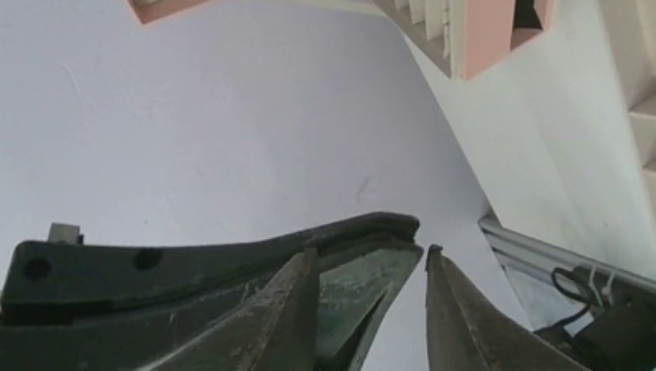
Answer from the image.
[request] Pixel (588, 308): less than 100 centimeters from camera?
[reply] yes
[request] Pixel (334, 56) or pixel (202, 326): which one is nearer the camera? Reply in plain English.
[reply] When pixel (334, 56) and pixel (202, 326) are compared by distance to the camera, the closer is pixel (202, 326).
[request] distance camera pixel (376, 243)
Reply in plain English.
[reply] In camera coordinates, pixel (376, 243) has a depth of 15.6 centimeters.
[request] Under 100 centimeters from the camera, pixel (415, 94)?
[reply] yes
[request] What's the camera's distance to pixel (332, 26)? Reply in plain English.
[reply] Pixel (332, 26) is at a depth of 76.8 centimeters.
